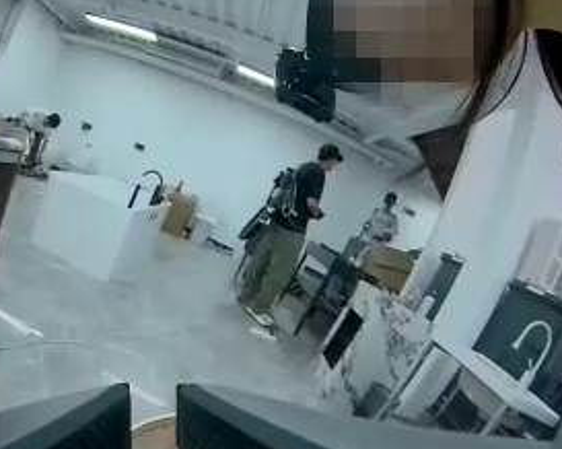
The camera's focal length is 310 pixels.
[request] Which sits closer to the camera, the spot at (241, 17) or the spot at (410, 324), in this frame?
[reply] The spot at (410, 324)
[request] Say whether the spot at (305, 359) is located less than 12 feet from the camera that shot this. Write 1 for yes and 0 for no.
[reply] 1
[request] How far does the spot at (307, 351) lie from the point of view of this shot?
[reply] 9.0 feet
